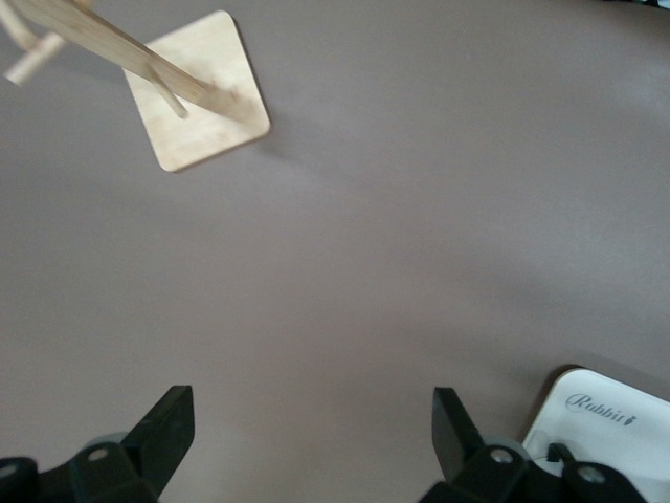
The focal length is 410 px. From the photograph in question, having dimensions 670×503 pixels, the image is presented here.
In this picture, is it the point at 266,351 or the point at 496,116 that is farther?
the point at 266,351

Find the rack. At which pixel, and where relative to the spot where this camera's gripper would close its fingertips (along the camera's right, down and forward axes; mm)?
(199, 94), offset (-165, -266, 346)

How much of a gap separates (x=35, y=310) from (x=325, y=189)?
0.471m

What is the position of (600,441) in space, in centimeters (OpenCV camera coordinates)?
(34.7, 24.6, 53.2)

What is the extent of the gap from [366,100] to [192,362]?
0.433 metres

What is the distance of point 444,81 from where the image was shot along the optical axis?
0.497 m

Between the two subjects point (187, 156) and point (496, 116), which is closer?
point (496, 116)

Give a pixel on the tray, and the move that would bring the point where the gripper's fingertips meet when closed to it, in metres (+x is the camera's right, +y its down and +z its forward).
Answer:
(612,419), offset (0.370, 0.152, 0.362)

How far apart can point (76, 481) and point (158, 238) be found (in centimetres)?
51.1

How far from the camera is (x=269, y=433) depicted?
584mm

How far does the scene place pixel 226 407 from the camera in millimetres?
586

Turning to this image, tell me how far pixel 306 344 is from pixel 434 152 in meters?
0.306

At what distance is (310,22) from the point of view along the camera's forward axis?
0.505m

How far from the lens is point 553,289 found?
0.516m

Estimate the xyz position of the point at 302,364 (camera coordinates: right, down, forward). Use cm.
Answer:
(-5.1, 15.0, 56.5)

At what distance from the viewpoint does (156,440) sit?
0.395 ft

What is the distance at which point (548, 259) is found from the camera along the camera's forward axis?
1.678 feet

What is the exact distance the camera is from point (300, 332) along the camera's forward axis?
55.9cm

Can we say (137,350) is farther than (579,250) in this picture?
Yes
